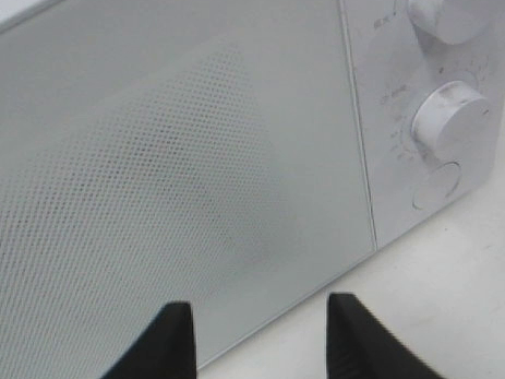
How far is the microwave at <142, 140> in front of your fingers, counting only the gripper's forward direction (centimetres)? 9.9 cm
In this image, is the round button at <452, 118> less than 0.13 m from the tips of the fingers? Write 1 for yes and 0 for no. 0
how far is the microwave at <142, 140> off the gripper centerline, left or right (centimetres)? 4.3 cm to the left
